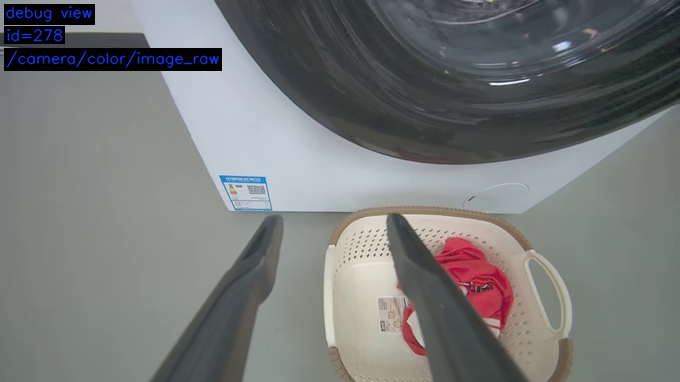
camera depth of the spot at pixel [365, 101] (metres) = 0.25
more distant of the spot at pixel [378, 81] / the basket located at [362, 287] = basket located at [362, 287]
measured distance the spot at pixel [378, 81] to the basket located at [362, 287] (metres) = 0.34
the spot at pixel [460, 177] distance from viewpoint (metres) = 0.40
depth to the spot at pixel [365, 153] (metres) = 0.35
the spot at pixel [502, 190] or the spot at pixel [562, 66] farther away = spot at pixel [502, 190]
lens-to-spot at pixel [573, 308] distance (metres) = 0.45
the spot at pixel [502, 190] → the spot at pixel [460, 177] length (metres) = 0.10
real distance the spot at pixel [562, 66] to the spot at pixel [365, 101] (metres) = 0.19
